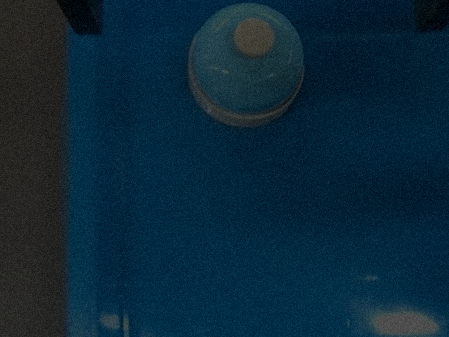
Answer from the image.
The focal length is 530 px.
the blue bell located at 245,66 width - 6 cm.
